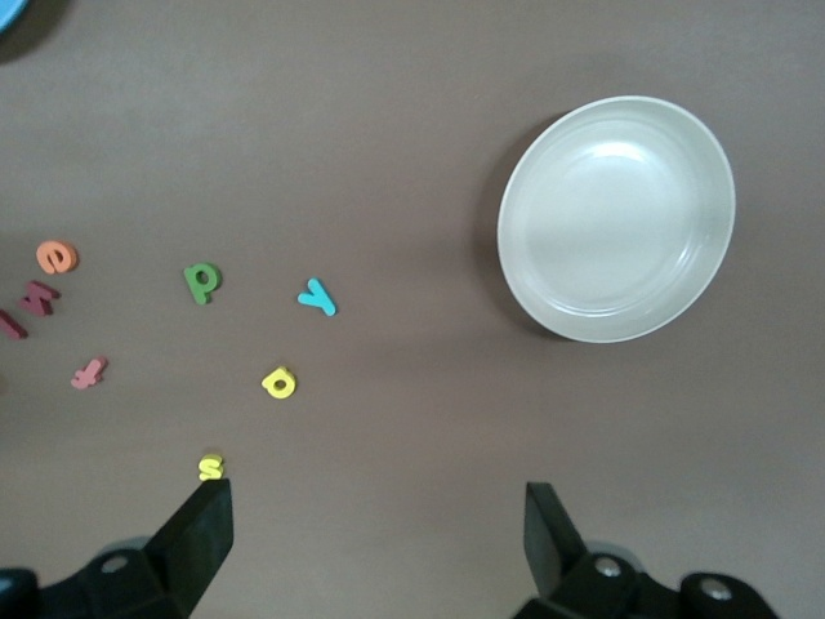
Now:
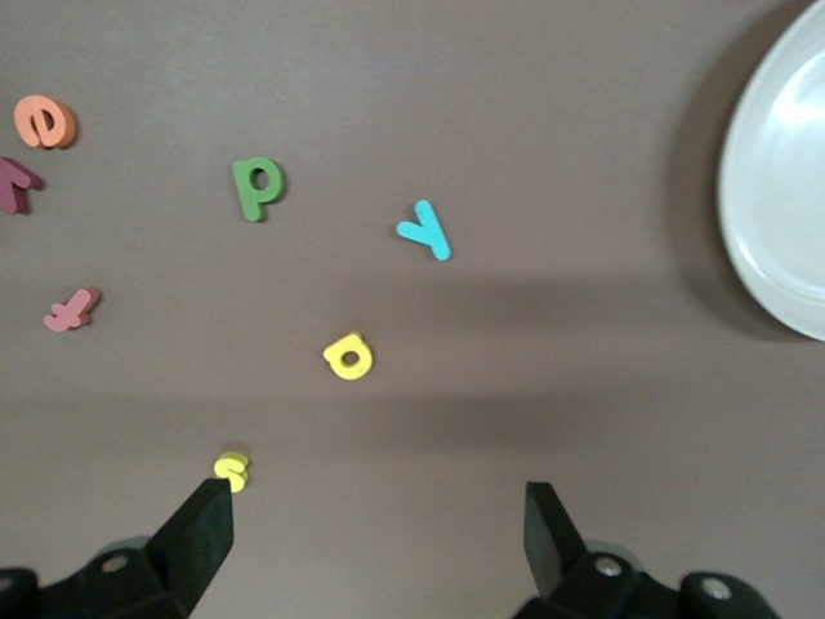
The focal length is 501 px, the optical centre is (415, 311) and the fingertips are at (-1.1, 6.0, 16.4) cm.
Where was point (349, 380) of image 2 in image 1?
[281, 398]
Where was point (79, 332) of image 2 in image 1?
[95, 387]
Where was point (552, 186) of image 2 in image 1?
[397, 258]
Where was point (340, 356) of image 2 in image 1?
[273, 383]
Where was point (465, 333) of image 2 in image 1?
[355, 360]
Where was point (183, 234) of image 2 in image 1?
[157, 316]
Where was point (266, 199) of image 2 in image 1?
[208, 289]
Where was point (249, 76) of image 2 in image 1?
[187, 211]
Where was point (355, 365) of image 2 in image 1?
[284, 388]
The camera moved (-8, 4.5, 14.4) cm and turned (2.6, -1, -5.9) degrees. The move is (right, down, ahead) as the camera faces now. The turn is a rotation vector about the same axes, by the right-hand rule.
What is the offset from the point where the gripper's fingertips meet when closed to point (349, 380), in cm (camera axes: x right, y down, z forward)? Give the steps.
Match in image 1: (281, 398)
Lens distortion: small
With the camera's turn undone = (281, 398) rotated by (-2.6, 1, 5.9) degrees = (280, 407)
Parallax in x = 280 - 349 = -69 px
Pixels from centre = 280 - 415 = -135 px
Depth = (focal length · move right - pixels from centre · move ahead) / parallax = (501 · (-8) - (-135) · 14.4) / (-69) = (-4008 - (-1944)) / (-69) = -2064 / (-69) = 29.9 cm
Right of the camera = (x - centre x) · depth / focal length = (349 - 415) · 29.9 / 501 = -3.9 cm
Down from the camera = (y - centre y) · depth / focal length = (380 - 311) · 29.9 / 501 = 4.1 cm
Offset = (right, down, depth) - fingertips = (-3.9, 4.1, 29.9) - (-1.1, 6.0, 16.4) = (-2.8, -1.9, 13.5) cm
Would closing now pinch that exact spot? no
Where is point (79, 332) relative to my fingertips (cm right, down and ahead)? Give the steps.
Match in image 1: (95, 387)
Lens distortion: small
With the camera's turn undone = (95, 387) rotated by (-2.6, 1, 5.9) degrees = (98, 377)
Parallax in y = 377 - 332 = 45 px
Pixels from centre = 377 - 311 = 66 px
Depth = (focal length · move down - pixels from centre · move ahead) / parallax = (501 · 4.5 - 66 · 14.4) / 45 = (2254.5 - 950.4) / 45 = 1304.1 / 45 = 29.0 cm
Right of the camera ≈ -19.8 cm
Down from the camera ≈ 1.2 cm
Offset = (right, down, depth) - fingertips = (-19.8, 1.2, 29.0) - (-1.1, 6.0, 16.4) = (-18.7, -4.8, 12.6) cm
Would closing now pinch that exact spot? no
